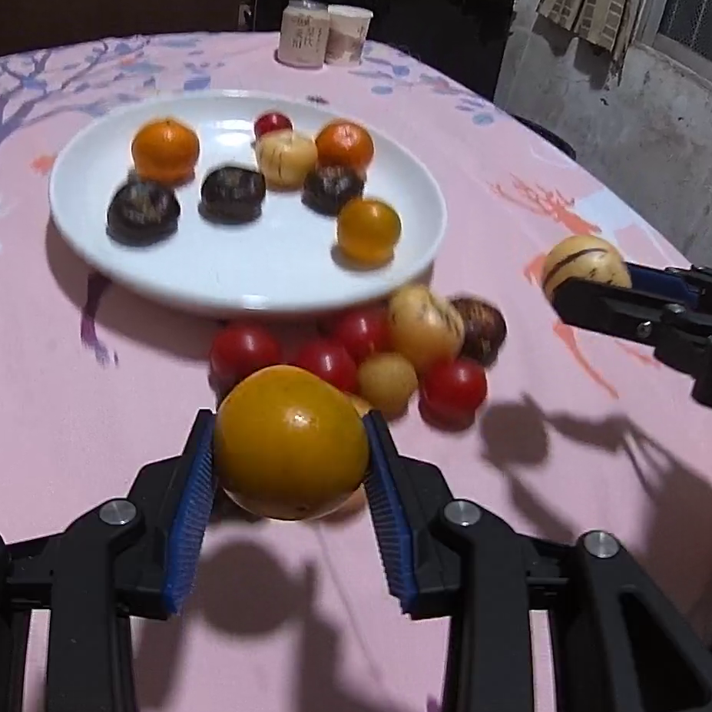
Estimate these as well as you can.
Prompt: If a hook dragged the orange-yellow fruit at pixel [587, 257] horizontally until it reached the nearer side edge of the picture, would it move right or left?
(A) left
(B) right
Response: B

Prompt: In a horizontally flipped copy of this photo, which side of the orange at pixel [288, 434] would the orange-yellow fruit at pixel [587, 257] be on: right or left?
(A) right
(B) left
Response: B

Prompt: Is the list [the orange at pixel [288, 434], the dark wrinkled fruit at pixel [485, 323]] already sorted by image x from smallest to largest, with x growing rightward?
(A) no
(B) yes
Response: B

Prompt: With equal real widths, which would appear wider in the image: the dark wrinkled fruit at pixel [485, 323] or the orange at pixel [288, 434]?
(A) the orange
(B) the dark wrinkled fruit
Response: A

Prompt: Compared with the dark wrinkled fruit at pixel [485, 323], does the orange at pixel [288, 434] need the focus ring turned more toward infinity?
(A) yes
(B) no
Response: B

